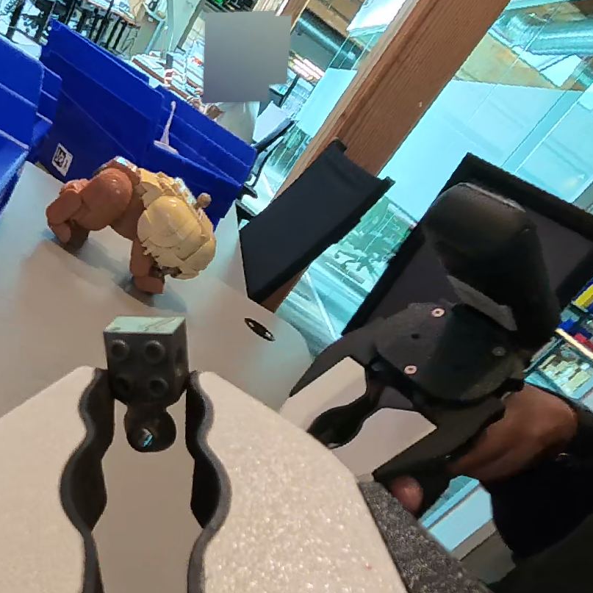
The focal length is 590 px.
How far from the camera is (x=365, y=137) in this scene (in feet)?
5.756

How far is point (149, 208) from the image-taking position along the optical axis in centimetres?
44.7

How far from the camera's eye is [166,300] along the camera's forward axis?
49.1cm

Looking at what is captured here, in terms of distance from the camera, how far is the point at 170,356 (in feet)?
0.408

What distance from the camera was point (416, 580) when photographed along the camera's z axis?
0.252 feet

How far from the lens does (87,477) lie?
9.2 centimetres

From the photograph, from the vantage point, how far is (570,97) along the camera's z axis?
186.97 inches

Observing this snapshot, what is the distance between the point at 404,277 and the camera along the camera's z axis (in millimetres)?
993
